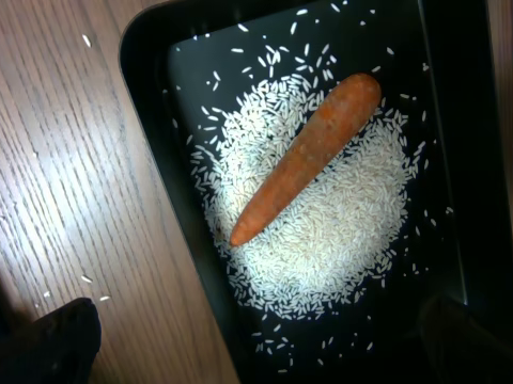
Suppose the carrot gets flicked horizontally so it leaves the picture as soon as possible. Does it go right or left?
right

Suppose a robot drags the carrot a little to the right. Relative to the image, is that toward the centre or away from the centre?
away from the centre

